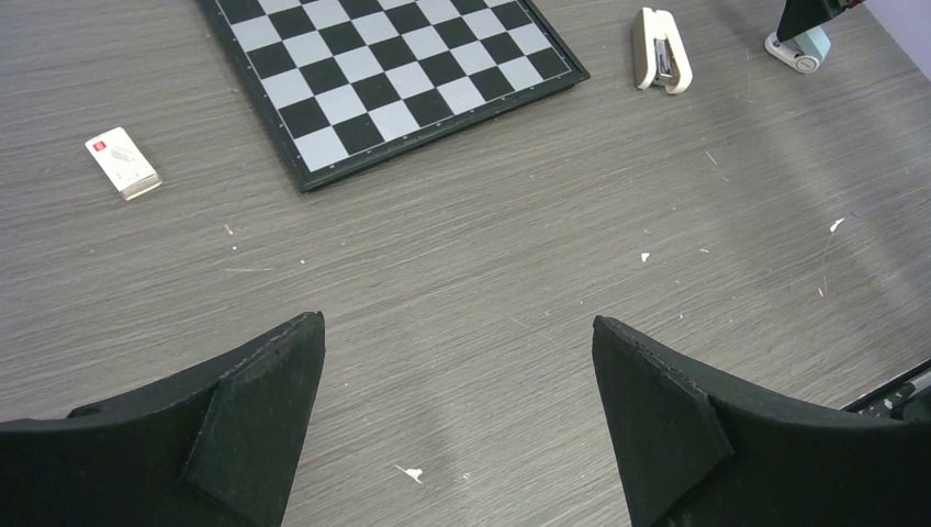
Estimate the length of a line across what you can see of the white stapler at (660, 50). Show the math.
Real size ≈ 5.4 cm
Edges: (633, 52), (685, 49)
Size in pixels = sqrt((685 - 633)^2 + (52 - 49)^2) = 52 px
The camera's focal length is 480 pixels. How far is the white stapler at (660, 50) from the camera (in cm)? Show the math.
Depth = focal length * real size / size in pixels = 480 * 5.4 / 52 = 49.8 cm
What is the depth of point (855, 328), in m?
0.451
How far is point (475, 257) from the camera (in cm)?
41.5
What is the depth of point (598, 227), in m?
0.447
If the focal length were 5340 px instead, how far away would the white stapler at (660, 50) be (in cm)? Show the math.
Depth = focal length * real size / size in pixels = 5340 * 5.4 / 52 = 554.5 cm
